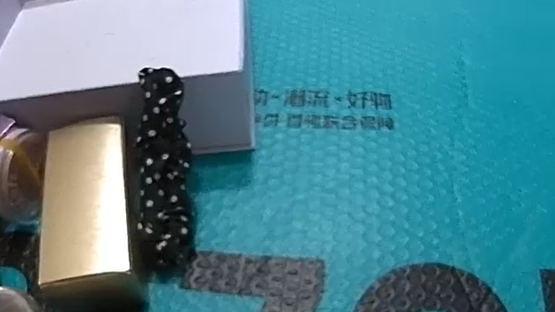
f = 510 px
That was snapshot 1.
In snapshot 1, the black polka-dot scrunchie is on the left.
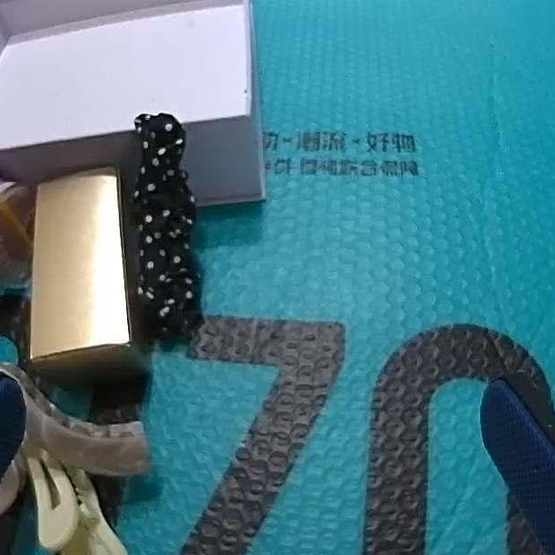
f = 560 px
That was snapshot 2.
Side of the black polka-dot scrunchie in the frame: left.
